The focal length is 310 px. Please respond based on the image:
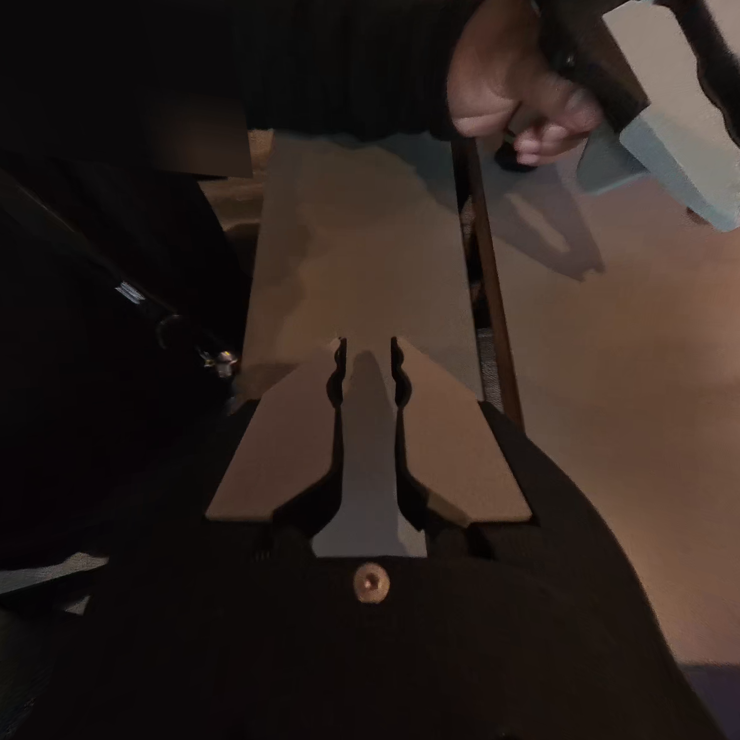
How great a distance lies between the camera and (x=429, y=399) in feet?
0.312

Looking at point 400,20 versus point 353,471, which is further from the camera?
point 400,20

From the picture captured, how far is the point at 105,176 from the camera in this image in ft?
0.655

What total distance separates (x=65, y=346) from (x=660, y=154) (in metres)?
0.314

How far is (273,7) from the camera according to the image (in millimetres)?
227

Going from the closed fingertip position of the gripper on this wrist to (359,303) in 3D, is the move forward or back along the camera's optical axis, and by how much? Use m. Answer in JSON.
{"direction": "forward", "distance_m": 0.067}

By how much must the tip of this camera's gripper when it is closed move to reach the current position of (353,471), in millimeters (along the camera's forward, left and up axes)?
(30, 10, -75)

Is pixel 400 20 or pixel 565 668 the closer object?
pixel 565 668

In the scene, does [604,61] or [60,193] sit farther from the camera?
[60,193]

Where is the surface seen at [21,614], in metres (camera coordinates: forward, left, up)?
(0.237, 0.267, -0.187)

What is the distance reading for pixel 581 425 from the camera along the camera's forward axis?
0.177 m

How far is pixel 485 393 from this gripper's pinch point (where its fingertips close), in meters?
0.086

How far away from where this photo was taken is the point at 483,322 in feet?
0.679

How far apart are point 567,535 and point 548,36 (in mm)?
194

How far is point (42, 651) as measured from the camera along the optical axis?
0.738ft

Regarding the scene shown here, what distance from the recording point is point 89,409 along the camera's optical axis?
0.198 metres

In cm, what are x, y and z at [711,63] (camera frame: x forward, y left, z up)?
(12.9, -14.1, 12.7)

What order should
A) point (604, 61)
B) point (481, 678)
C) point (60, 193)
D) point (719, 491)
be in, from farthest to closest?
point (60, 193), point (719, 491), point (604, 61), point (481, 678)

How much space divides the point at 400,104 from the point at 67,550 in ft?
1.438

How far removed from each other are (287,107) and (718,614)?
43.3 centimetres

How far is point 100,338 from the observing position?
0.197m

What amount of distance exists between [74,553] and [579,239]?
18.65 inches

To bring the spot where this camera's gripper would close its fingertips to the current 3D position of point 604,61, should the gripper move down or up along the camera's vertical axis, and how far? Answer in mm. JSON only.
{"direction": "up", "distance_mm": 108}

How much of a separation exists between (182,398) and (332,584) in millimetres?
257

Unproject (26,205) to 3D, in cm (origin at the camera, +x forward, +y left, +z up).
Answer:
(16.4, 18.1, 8.7)

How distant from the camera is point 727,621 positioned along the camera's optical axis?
142 mm

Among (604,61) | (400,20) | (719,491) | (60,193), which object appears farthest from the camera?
(400,20)
